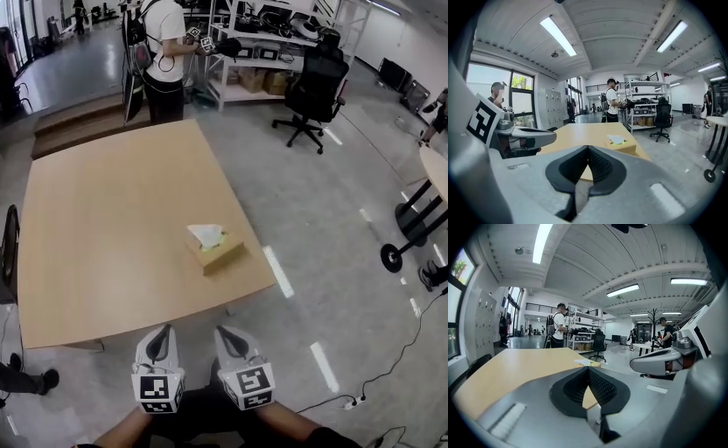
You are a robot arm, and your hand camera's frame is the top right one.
How much distance separates the camera from the spot at pixel x=538, y=76?
Approximately 199cm.

For this image, is the camera closer to the box at x=623, y=145 or not, when compared with the spot at pixel x=589, y=58?
Yes.

What's the depth of the spot at pixel x=582, y=125 in this frame?
Approximately 113cm.

How far into the scene is the spot at pixel x=575, y=94, counting from the camera?
Approximately 474cm.

Going by depth from the camera, is the spot at pixel x=537, y=62 the nearer one relative to the spot at pixel x=643, y=85?
Yes.

depth of the spot at pixel x=551, y=109
Approximately 219cm.

How far is it from the box at x=623, y=145 over to the spot at pixel x=538, y=76?
Approximately 311cm.

I'm wondering how far the spot at pixel x=582, y=125 is from the spot at pixel x=589, y=58.
Approximately 237cm.

